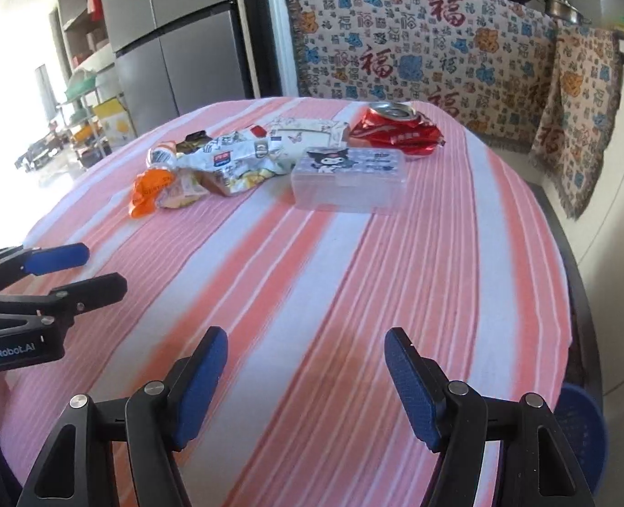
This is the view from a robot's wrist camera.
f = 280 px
For this image, determine the depth of pixel (261, 192). Use millimetres. A rough figure will do. Don't use digits.
two hundred forty-seven millimetres

For this image, determine the depth of pixel (436, 65). Use millimetres. A rough figure will do. Don't use digits.
seven hundred eleven millimetres

What is the true 3D distance from pixel (288, 351) to pixel (298, 91)? Use millimetres. A rough figure will do. Don't use digits.
one thousand sixty-six millimetres

Relative to the camera, is pixel (288, 351) nearer than pixel (128, 52)? Yes or no?
yes

Quick one: depth of pixel (270, 231)? Use millimetres. A rough figure will do. Don't use digits.
two hundred seven millimetres

depth of pixel (345, 479)
Use millimetres. A rough figure will do. Don't use digits.
ninety millimetres

Estimate how far from the lens pixel (298, 91) is. Use millimetres. A rough figure will do. Don't use digits.
nine hundred fifty-eight millimetres

